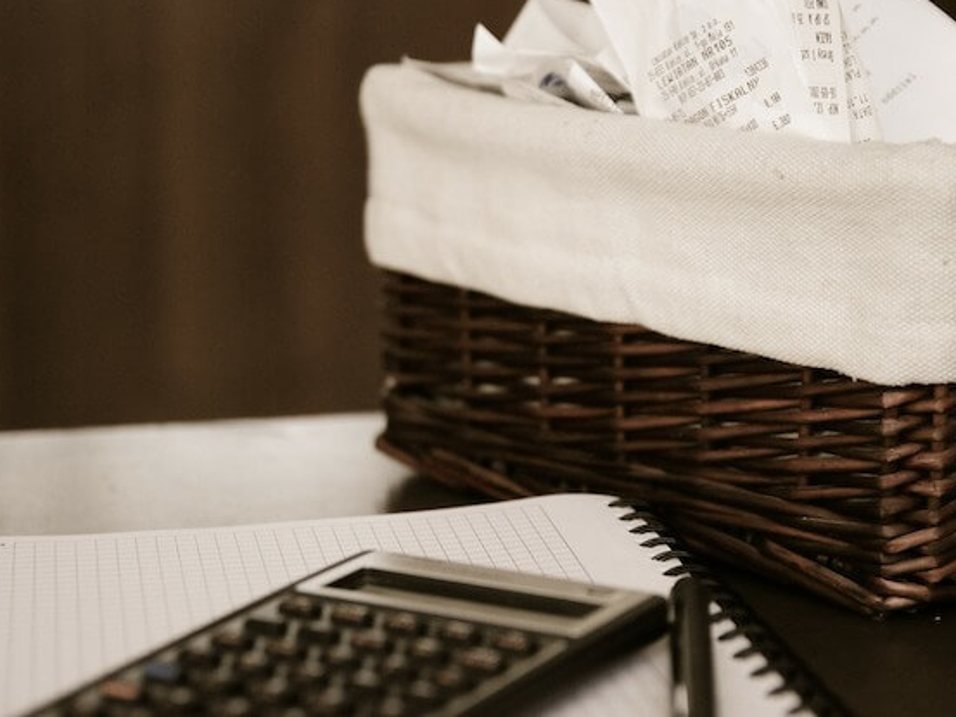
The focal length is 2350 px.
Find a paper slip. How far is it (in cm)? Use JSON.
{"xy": [702, 37], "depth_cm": 65.6}
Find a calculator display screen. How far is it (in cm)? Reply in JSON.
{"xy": [457, 593], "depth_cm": 56.8}
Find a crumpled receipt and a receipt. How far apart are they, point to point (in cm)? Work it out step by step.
Crumpled receipt: at (552, 56), depth ≈ 73.1 cm
Receipt: at (925, 61), depth ≈ 68.7 cm
Offset across the image ≈ 11.0 cm
Depth offset = 73.1 − 68.7 = 4.4 cm
Distance = √(offset across the image² + depth offset²) = √(11.0² + 4.4²) = 11.8 cm
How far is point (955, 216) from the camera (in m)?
0.578
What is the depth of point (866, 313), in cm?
59.5
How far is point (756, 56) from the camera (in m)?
0.649
